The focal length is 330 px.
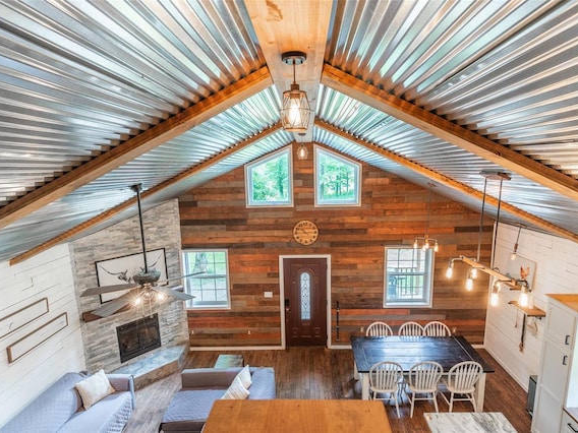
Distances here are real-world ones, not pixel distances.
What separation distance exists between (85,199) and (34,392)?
312cm

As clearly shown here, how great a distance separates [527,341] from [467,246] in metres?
1.83

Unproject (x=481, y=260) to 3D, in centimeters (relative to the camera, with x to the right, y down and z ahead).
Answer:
(381, 88, 652)

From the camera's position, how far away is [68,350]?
5.05m

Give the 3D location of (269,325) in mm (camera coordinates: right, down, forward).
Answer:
(-421, 2299, 6837)

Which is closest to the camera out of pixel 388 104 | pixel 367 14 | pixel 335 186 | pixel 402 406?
pixel 367 14

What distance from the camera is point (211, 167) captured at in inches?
184

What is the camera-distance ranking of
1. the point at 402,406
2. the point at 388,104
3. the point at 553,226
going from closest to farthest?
the point at 388,104
the point at 553,226
the point at 402,406

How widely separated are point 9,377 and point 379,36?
17.8 feet

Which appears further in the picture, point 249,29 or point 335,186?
point 335,186

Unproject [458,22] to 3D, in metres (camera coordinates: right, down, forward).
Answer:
(0.65, -0.74, 1.26)

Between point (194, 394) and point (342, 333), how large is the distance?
324 cm

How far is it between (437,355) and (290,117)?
504 centimetres

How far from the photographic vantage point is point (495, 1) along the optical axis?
42.7 inches

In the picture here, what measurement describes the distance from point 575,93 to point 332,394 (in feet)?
17.4

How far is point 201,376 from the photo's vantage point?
4.94 metres

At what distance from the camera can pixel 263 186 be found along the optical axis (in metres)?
6.50

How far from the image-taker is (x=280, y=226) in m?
6.51

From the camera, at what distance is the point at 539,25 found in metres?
1.10

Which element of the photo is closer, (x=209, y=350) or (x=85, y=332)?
(x=85, y=332)

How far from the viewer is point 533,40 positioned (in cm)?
118

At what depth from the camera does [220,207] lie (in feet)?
21.2

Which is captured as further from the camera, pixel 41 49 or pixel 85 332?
pixel 85 332
